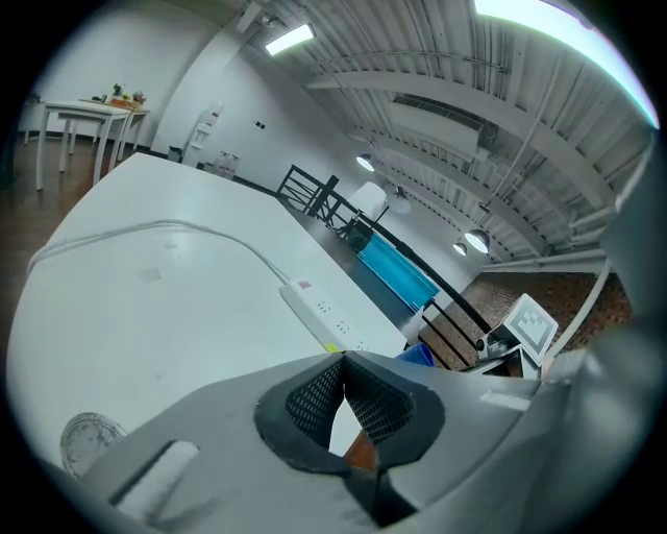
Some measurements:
Between the surface at [363, 196] and the surface at [364, 134], the one lying at greater depth is the surface at [364, 134].
Relative to the camera, the surface at [448, 267] sits at a depth of 3.7 m.
From the look of it, the surface at [451, 274] is 3.7 m from the camera.
